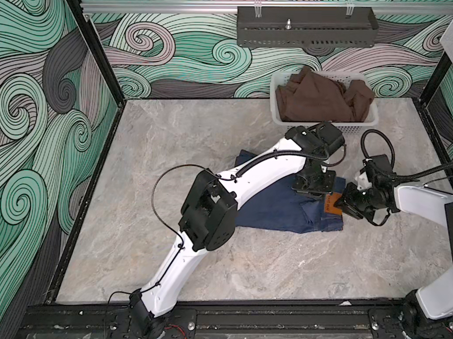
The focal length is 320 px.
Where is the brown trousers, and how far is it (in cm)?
(308, 95), 113.5 cm
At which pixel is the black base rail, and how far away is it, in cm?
(204, 324), 75.9 cm
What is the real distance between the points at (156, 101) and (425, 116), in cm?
105.9
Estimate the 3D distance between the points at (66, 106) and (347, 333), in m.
0.964
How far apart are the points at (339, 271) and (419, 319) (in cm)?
21.6
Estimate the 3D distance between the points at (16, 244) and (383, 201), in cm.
85.0
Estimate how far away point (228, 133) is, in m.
1.146
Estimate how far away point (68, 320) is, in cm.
75.8
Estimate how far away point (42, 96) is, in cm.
83.9
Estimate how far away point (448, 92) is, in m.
1.154
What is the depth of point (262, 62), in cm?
116.8
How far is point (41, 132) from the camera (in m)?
0.842
